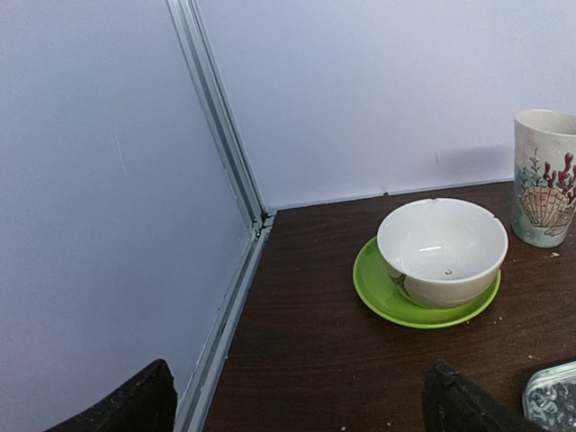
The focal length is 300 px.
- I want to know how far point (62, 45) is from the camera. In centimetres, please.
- Approx. 17.3 centimetres
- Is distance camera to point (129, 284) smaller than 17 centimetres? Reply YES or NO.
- NO
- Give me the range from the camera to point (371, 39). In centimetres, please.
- Approx. 35.8 centimetres
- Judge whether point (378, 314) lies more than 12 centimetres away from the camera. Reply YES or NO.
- YES
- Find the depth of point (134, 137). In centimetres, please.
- Approx. 26.9 centimetres
